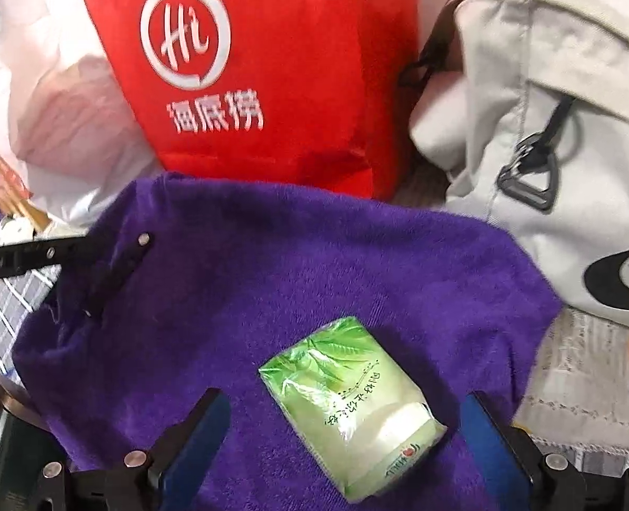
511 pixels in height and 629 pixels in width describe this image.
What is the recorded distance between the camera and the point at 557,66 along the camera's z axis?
0.100 meters

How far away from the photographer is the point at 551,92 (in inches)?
4.31

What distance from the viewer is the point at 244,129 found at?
0.679 feet

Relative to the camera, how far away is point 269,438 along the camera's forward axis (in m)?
0.142

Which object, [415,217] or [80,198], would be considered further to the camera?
[80,198]

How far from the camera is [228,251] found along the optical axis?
0.769 ft

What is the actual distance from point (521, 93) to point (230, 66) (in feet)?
0.534

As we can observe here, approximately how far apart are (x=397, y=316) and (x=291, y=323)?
2.39 inches

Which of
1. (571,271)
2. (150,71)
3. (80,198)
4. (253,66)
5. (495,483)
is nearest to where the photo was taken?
(495,483)

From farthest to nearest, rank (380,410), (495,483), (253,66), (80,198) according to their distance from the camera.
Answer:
(80,198), (253,66), (380,410), (495,483)

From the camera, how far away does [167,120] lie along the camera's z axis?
0.772 feet

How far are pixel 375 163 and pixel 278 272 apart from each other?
0.307 ft

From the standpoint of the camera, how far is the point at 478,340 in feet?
0.427

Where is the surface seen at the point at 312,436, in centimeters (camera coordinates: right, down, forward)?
(-0.2, 7.4, 12.0)

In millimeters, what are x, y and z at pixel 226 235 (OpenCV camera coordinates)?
(-68, -16, 243)

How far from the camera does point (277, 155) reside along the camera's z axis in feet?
0.697

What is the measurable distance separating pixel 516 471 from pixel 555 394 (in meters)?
0.109

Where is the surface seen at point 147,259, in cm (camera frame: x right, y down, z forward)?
(-14.2, -0.1, 25.1)

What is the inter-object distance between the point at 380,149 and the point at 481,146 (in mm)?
63

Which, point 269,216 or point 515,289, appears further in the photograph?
point 269,216

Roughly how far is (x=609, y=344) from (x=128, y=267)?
0.367 metres

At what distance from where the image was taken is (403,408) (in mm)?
115

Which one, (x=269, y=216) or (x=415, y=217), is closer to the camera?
(x=415, y=217)
